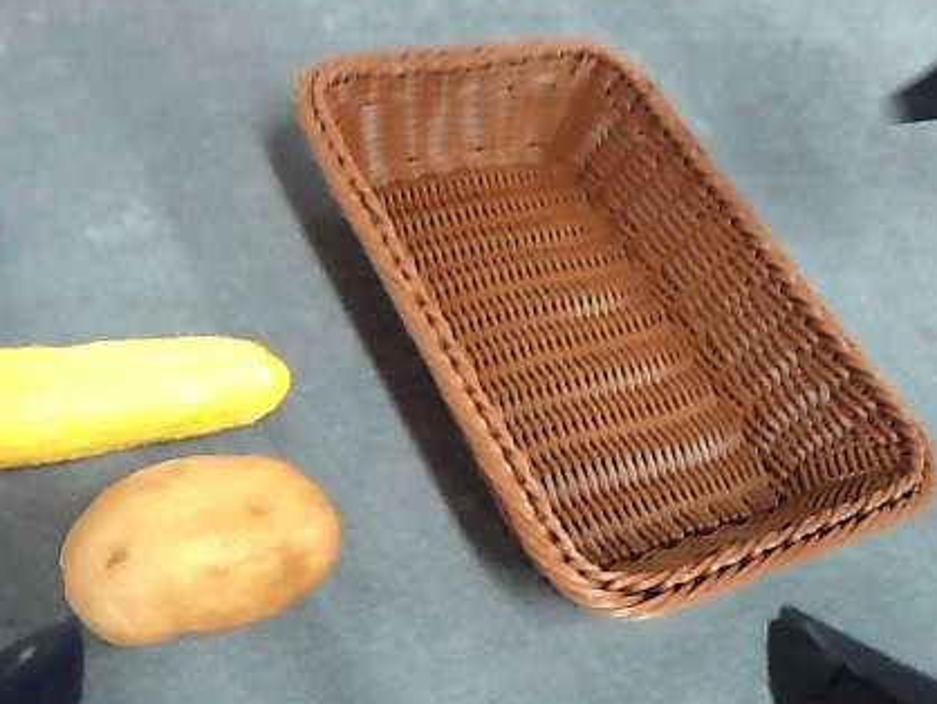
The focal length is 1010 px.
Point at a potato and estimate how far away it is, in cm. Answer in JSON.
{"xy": [200, 548], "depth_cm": 32.7}
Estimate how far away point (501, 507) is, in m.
0.40
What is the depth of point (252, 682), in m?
0.36
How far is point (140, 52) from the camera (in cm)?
52.9
